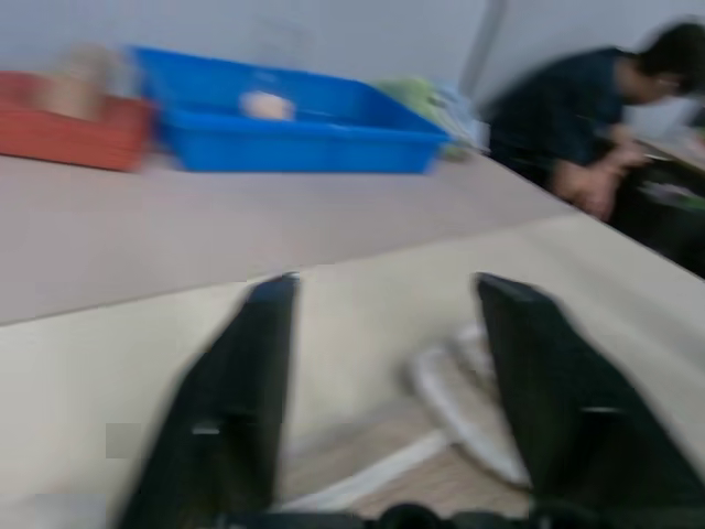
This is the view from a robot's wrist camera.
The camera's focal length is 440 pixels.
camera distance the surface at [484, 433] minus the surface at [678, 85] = -905 mm
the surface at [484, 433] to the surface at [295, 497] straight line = 112 mm
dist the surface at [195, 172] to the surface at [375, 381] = 291 mm
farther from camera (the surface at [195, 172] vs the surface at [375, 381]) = the surface at [195, 172]
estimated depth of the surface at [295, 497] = 186 mm
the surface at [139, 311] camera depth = 258 mm
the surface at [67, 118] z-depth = 349 mm
